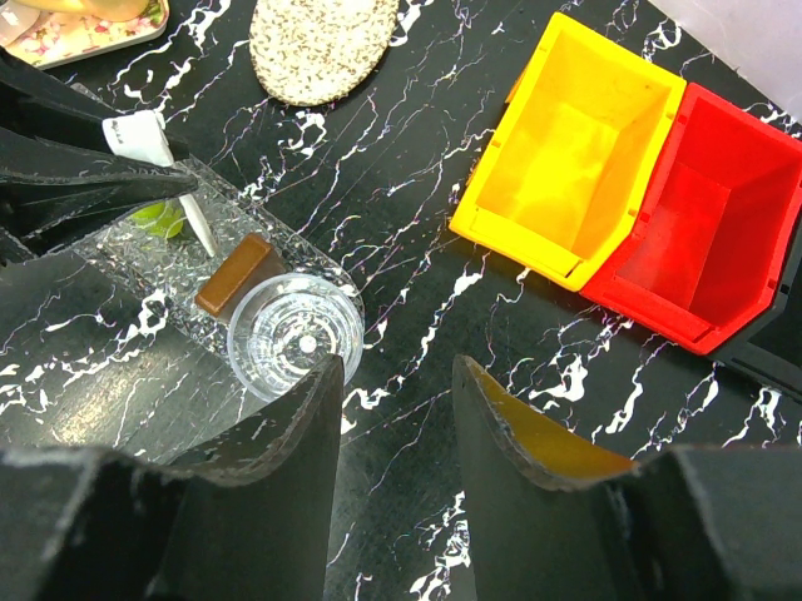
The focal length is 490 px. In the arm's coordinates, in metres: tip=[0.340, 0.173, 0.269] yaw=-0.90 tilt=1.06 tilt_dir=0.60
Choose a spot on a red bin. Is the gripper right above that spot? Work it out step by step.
Red bin: at (694, 272)
Spot straight below the gripper: (368, 388)
Error right in the picture ≈ 0.296 m
Error up in the picture ≈ 0.102 m
Picture right, in the arm's axes = (cos(yaw), sin(yaw)) = (cos(-0.90), sin(-0.90)) = (0.622, -0.783)
Picture up, in the arm's axes = (-sin(yaw), cos(yaw)) = (0.783, 0.622)
Move = error right × picture right + error up × picture up = 0.296 × (0.622, -0.783) + 0.102 × (0.783, 0.622) = (0.264, -0.168) m
Goal = tip + move = (0.340, 0.173) + (0.264, -0.168) = (0.604, 0.005) m
Length of the move = √(0.264² + (-0.168)²) = 0.313 m
Lined up (within 0.02 m)? 0.313 ≥ 0.02, so no
